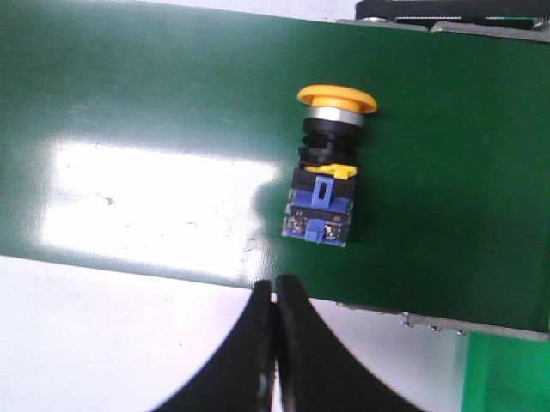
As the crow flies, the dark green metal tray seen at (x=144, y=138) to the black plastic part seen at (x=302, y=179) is nine centimetres.
